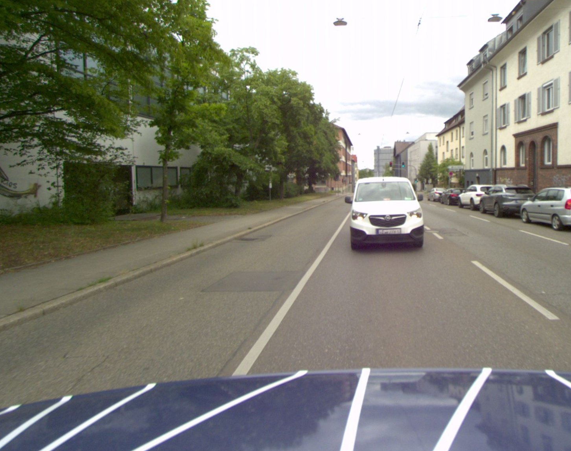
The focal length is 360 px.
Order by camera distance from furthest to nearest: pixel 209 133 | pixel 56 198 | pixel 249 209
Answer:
pixel 249 209 > pixel 209 133 > pixel 56 198

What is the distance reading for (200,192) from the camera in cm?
2056

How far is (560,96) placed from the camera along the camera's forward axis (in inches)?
628

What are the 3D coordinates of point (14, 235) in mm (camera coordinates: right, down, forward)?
(-6616, 154, 11046)

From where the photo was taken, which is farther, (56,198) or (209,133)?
(209,133)

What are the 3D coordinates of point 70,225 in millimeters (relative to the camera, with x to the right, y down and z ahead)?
(-6788, -102, 13868)

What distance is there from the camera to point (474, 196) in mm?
19933

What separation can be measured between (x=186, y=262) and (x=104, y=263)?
162 cm

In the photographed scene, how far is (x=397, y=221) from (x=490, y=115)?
25.3m

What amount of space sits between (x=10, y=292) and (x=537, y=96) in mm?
24454

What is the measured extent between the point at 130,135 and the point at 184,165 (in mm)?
14623

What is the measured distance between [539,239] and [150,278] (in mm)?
10389

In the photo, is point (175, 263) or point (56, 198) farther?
point (56, 198)

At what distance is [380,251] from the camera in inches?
347

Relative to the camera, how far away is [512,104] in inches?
872

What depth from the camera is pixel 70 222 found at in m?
13.8

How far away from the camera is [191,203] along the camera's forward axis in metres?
22.5

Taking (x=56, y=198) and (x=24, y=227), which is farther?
(x=56, y=198)

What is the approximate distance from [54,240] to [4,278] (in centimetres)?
318

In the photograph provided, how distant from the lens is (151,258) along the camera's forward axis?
368 inches

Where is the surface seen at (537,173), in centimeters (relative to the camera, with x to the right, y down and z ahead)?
(1541, -308, 1893)

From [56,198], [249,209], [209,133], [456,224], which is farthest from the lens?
[249,209]

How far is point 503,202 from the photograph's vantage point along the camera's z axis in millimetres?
14774
